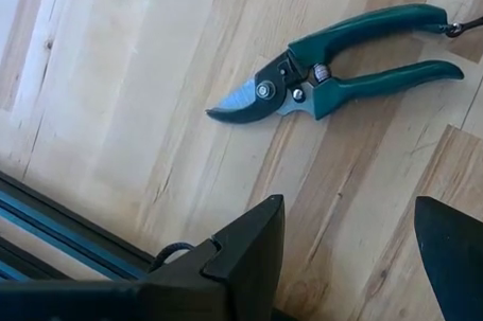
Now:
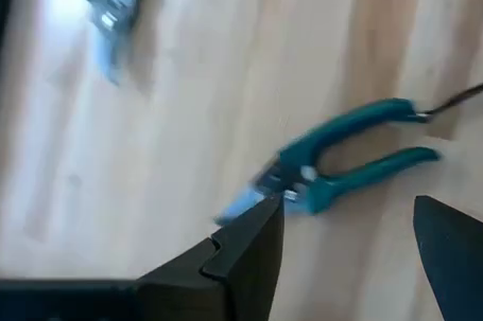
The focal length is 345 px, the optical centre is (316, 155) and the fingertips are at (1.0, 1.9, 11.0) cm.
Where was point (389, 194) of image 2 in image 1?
[400, 105]
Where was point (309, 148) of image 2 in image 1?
[324, 45]
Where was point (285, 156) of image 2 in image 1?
[296, 50]
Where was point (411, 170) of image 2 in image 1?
[427, 84]
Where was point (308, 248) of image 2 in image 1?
[304, 152]
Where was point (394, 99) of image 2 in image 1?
[426, 5]
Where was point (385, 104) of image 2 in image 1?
[416, 9]
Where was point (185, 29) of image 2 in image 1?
out of view
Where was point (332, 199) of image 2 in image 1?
[339, 105]
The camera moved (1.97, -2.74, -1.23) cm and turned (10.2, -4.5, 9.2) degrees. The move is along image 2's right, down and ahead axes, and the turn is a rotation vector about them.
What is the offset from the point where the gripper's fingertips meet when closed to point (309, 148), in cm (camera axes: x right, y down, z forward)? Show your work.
In image 1: (324, 45)
Lens distortion: small
With the camera's turn undone = (324, 45) rotated by (-10.2, 4.5, -9.2) degrees = (338, 107)
Parallax in y = 107 - 148 = -41 px
Pixels from centre = 107 - 155 = -48 px
Depth = (focal length · move down - pixels from centre · move ahead) / parallax = (345 · (-2.74) - (-48) · (-1.23)) / (-41) = (-945.3 - 59.04) / (-41) = -1004.34 / (-41) = 24.5 cm
Right of the camera = (x - centre x) · depth / focal length = (309 - 316) · 24.5 / 345 = -0.5 cm
Down from the camera = (y - centre y) · depth / focal length = (148 - 155) · 24.5 / 345 = -0.5 cm
From the fingertips = (right, down, depth) - fingertips = (-0.5, -0.5, 24.5) - (1.0, 1.9, 11.0) = (-1.5, -2.4, 13.5) cm
Between the fingers? no
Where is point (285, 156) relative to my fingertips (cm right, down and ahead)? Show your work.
In image 1: (296, 50)
Lens distortion: small
With the camera's turn undone = (296, 50) rotated by (-10.2, 4.5, -9.2) degrees = (312, 116)
Parallax in y = 116 - 156 = -40 px
Pixels from centre = 116 - 155 = -39 px
Depth = (focal length · move down - pixels from centre · move ahead) / parallax = (345 · (-2.74) - (-39) · (-1.23)) / (-40) = (-945.3 - 47.97) / (-40) = -993.27 / (-40) = 24.8 cm
Right of the camera = (x - centre x) · depth / focal length = (285 - 316) · 24.8 / 345 = -2.2 cm
Down from the camera = (y - centre y) · depth / focal length = (156 - 155) · 24.8 / 345 = 0.1 cm
From the fingertips = (right, down, depth) - fingertips = (-2.2, 0.1, 24.8) - (1.0, 1.9, 11.0) = (-3.2, -1.8, 13.8) cm
Between the fingers? no
